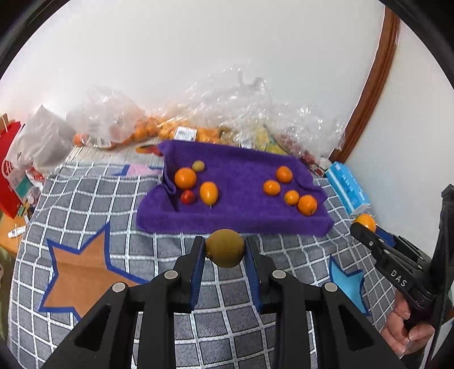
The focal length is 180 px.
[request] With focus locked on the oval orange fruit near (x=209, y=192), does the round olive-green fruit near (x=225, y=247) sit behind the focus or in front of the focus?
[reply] in front of the focus
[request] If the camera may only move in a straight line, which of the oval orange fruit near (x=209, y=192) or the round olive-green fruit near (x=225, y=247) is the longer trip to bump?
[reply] the oval orange fruit
